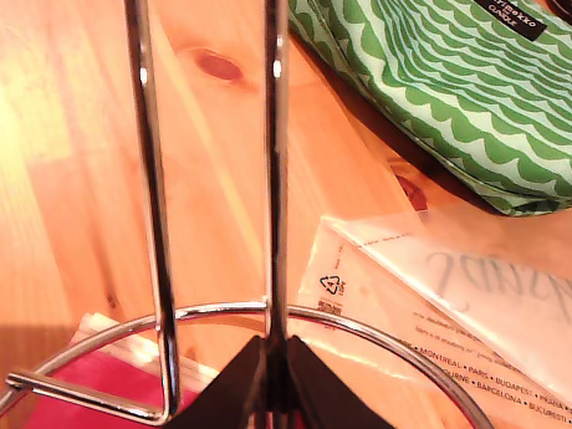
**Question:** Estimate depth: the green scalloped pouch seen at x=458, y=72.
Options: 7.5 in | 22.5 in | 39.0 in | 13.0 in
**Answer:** 13.0 in

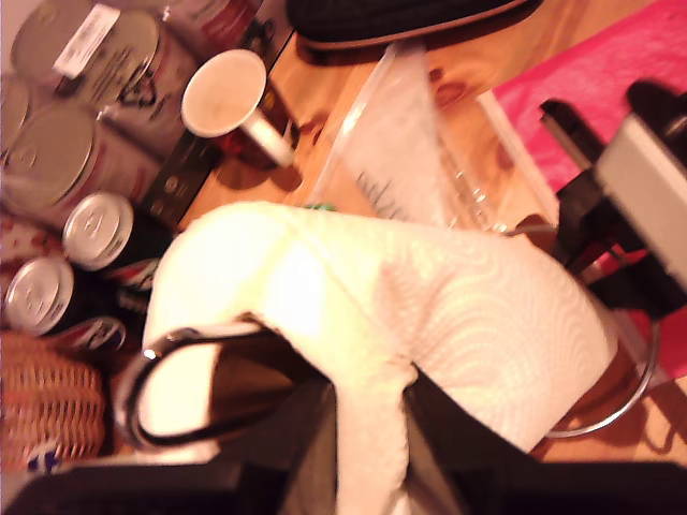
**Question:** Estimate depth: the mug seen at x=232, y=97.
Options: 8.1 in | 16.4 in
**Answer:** 16.4 in

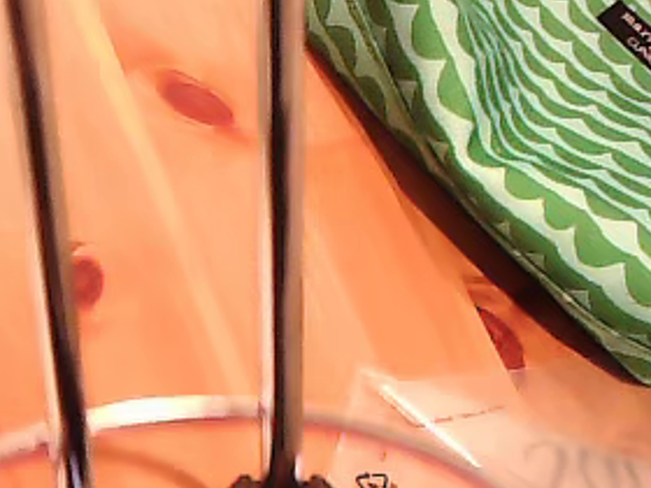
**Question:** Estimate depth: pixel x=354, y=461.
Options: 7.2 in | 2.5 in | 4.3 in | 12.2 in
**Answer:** 12.2 in

